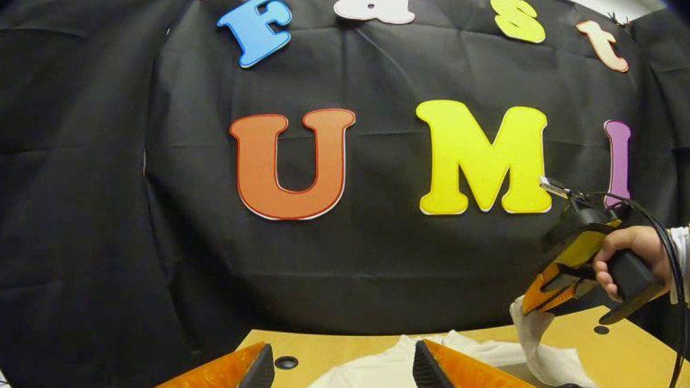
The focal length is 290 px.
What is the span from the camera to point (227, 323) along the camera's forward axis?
28.44 inches

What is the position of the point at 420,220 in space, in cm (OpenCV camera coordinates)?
(17.2, 6.7, 63.5)

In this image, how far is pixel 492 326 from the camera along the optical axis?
624 mm

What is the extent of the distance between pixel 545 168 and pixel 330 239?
0.59 meters

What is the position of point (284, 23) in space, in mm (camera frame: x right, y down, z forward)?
(-176, -586, 704)

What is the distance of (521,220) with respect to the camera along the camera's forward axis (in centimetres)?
61.2

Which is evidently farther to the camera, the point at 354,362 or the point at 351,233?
the point at 351,233

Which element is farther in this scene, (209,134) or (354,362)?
(209,134)

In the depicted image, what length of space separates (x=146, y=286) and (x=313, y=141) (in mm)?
654

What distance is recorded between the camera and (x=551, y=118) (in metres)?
0.62

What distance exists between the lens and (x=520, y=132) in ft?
2.02

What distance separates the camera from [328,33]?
0.70 m

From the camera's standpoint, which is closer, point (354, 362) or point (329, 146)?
point (354, 362)

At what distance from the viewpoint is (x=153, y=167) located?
2.219 ft

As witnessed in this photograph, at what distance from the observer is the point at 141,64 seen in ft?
2.09

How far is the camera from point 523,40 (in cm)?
63.9

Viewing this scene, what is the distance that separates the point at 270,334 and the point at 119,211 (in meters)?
0.56

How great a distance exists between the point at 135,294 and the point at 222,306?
267mm

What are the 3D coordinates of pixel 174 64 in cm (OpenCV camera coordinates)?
(-52.3, -47.8, 69.6)

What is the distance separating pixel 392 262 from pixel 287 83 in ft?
1.93

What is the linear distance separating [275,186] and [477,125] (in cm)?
52.1
